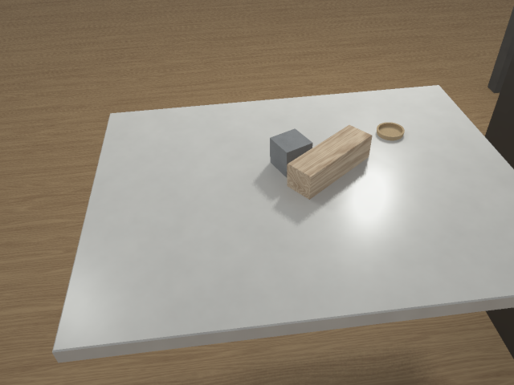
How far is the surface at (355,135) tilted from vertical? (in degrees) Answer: 90°
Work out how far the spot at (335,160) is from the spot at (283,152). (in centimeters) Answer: 9.3 centimeters
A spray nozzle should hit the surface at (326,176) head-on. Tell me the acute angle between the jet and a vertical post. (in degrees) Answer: 90°
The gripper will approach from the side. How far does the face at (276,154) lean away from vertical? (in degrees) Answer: 0°
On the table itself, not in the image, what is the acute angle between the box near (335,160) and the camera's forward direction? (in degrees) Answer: 48°
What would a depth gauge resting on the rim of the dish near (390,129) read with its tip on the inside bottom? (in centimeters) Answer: 0.7 centimeters
